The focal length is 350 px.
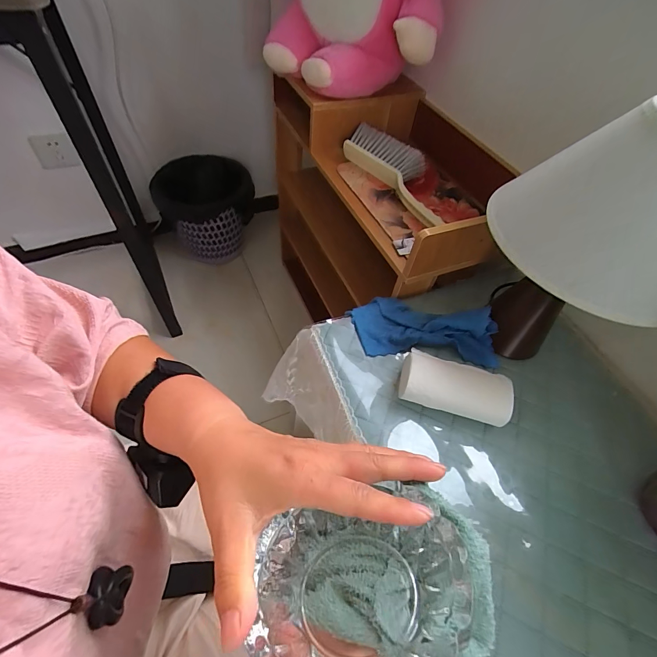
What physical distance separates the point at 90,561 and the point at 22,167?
112.0 cm

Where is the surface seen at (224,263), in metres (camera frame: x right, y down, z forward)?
(-0.372, -0.233, 1.237)

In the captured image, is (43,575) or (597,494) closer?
(43,575)

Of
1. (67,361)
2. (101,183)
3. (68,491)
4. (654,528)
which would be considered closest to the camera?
(68,491)

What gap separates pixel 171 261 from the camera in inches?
49.09

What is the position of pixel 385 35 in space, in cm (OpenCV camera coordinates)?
(9.7, -49.9, 59.2)

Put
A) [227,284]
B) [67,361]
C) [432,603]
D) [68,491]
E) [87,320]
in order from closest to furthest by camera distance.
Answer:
[432,603], [68,491], [67,361], [87,320], [227,284]

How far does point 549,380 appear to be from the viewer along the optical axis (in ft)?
1.594

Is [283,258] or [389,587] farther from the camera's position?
[283,258]

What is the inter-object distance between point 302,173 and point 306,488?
0.854 m

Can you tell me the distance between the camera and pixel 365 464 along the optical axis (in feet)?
0.705

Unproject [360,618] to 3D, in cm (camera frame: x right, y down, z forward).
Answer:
(1.7, 15.3, 18.3)

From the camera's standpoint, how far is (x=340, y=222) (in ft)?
2.683

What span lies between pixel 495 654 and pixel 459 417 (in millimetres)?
216

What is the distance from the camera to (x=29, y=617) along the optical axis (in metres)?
0.182

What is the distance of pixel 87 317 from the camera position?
0.287 metres

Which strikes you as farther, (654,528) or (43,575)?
(654,528)

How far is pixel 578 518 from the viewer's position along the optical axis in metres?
0.378

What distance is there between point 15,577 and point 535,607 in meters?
0.410

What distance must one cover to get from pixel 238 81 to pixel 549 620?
1.343 m

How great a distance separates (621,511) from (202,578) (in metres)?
0.492

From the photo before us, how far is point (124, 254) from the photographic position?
47.68 inches

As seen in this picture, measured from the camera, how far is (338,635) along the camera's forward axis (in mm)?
179
